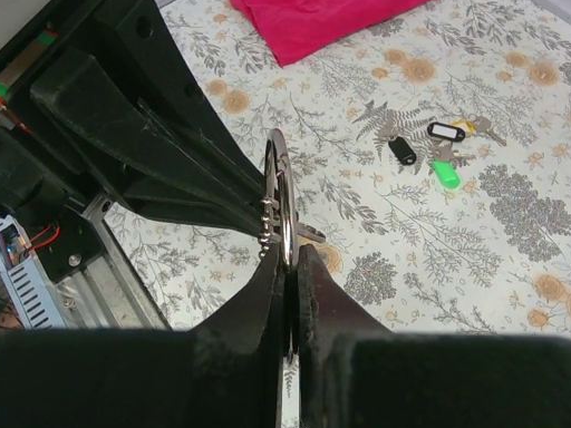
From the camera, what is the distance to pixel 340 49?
63.7cm

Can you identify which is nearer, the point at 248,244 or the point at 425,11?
the point at 248,244

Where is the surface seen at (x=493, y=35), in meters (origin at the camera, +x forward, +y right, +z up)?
(0.627, 0.309, 0.266)

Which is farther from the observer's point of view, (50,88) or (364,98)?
(364,98)

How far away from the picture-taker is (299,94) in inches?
23.96

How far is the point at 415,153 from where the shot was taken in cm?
55.4

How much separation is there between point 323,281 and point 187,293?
0.422 metres

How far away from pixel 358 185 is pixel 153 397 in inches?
20.56

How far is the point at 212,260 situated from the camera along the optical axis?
1.701 feet

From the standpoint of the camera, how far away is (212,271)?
0.512 metres

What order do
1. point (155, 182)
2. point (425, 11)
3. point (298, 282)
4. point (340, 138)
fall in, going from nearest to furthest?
point (298, 282)
point (155, 182)
point (340, 138)
point (425, 11)

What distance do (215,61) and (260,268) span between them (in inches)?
23.18

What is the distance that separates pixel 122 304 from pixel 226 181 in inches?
14.66

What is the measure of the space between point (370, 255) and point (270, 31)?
37.0cm

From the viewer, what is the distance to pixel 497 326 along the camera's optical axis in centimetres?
46.0

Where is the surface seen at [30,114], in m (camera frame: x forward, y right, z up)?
(0.145, -0.085, 0.033)

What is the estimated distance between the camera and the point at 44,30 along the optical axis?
0.145 meters

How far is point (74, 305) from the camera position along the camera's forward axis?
1.672 ft

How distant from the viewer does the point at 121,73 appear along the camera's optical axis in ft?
0.530

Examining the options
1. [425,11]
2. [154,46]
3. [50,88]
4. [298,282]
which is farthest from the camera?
[425,11]

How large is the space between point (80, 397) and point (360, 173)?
532 mm

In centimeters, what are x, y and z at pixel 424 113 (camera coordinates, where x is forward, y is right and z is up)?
(57.9, 18.7, 13.6)
